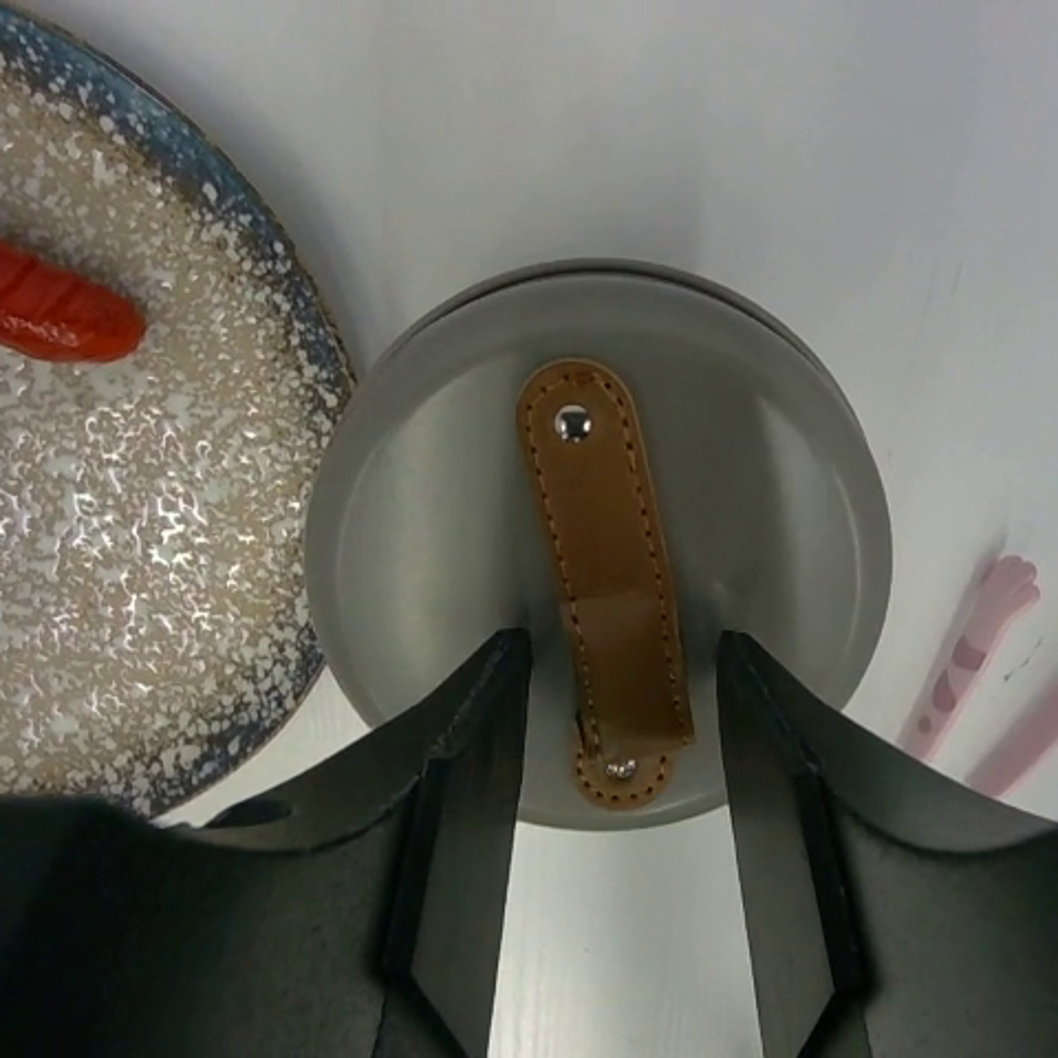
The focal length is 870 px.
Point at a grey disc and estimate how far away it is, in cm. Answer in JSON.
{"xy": [428, 556], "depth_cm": 14.9}
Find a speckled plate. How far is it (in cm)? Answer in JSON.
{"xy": [115, 638], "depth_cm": 29.6}
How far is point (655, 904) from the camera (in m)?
0.37
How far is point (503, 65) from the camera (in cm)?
27.6
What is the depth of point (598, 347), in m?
0.14
